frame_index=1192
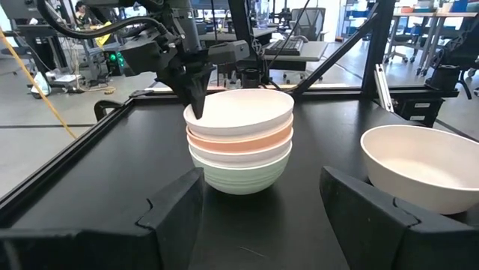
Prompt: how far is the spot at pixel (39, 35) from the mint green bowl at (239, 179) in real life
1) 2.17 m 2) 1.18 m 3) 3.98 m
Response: 3

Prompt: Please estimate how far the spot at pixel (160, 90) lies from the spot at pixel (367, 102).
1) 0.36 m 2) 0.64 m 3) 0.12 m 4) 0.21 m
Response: 2

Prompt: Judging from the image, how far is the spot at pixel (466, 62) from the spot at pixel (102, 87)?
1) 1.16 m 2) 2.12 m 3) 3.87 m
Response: 3

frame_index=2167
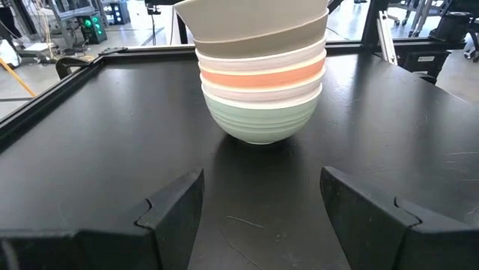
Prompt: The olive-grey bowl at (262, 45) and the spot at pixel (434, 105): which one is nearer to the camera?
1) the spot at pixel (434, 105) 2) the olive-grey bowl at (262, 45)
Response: 2

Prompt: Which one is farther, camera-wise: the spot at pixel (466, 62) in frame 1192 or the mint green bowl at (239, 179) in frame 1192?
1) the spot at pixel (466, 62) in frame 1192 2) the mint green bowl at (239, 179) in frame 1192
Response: 1

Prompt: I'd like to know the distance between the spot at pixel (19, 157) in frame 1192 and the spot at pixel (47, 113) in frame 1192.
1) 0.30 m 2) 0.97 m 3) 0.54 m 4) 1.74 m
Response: 2

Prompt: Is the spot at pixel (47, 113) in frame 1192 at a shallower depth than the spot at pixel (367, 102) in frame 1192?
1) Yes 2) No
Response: 2

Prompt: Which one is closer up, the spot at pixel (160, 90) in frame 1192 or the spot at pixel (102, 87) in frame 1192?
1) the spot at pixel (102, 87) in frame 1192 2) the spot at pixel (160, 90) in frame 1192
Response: 2

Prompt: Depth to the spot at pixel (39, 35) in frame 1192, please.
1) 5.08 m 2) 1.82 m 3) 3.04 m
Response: 3

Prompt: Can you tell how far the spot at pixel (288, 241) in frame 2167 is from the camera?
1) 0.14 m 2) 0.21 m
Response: 2

